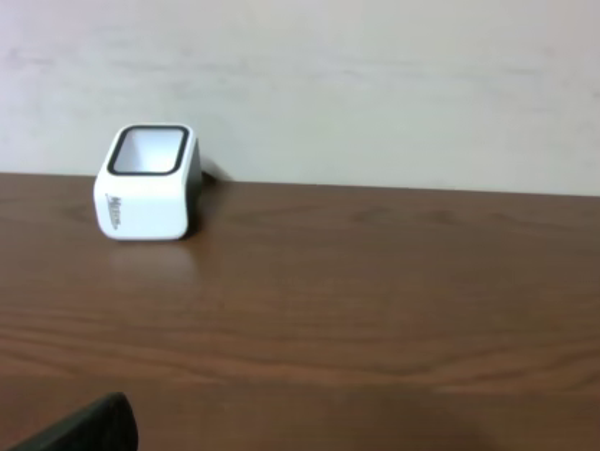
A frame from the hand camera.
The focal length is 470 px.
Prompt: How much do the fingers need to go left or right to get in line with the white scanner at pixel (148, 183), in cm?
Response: Left by 20.5 centimetres

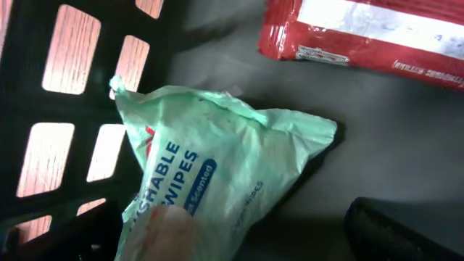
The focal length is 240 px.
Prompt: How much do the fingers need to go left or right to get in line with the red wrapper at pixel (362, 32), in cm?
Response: Right by 4.3 centimetres

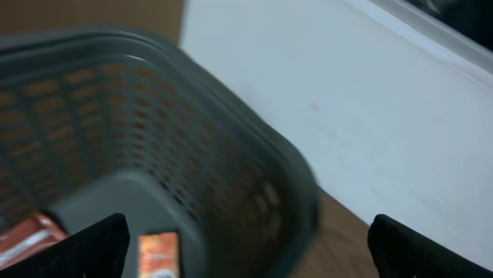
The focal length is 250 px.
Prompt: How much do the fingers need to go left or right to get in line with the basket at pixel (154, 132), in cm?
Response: Left by 13.6 centimetres

